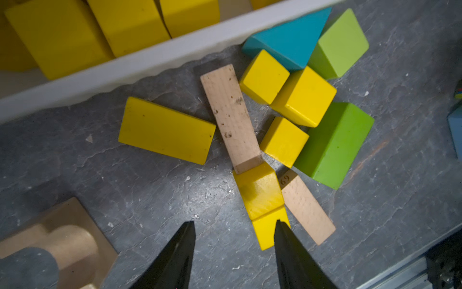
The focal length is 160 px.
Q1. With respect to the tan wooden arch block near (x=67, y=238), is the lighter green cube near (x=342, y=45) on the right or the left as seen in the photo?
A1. right

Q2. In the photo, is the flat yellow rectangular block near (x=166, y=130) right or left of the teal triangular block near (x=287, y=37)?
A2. left

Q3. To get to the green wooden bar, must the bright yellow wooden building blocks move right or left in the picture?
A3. right

